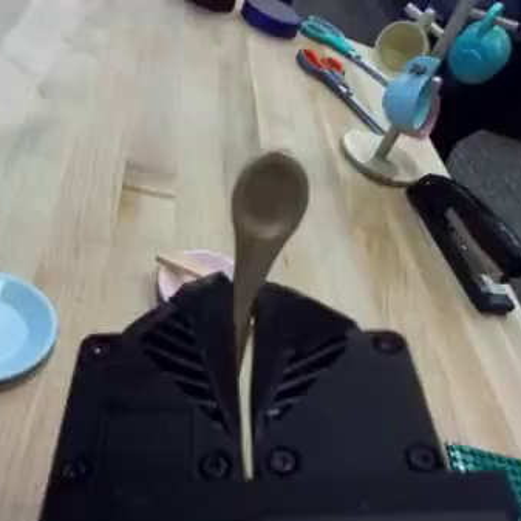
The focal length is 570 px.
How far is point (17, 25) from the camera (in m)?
0.627
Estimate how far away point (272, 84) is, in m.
0.784
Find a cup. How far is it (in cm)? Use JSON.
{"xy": [478, 54], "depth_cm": 58.3}
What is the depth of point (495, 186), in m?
2.793
